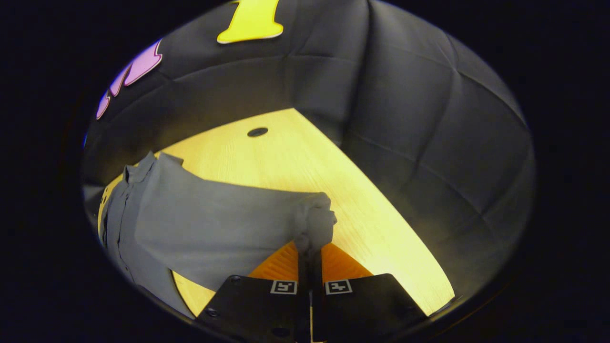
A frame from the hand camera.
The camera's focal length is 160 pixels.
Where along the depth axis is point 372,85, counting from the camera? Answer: 15.4 inches.
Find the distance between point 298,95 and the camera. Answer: 16.4 inches.
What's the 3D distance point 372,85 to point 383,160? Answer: 12.2 inches.
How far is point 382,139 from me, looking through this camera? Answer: 18.8 inches.
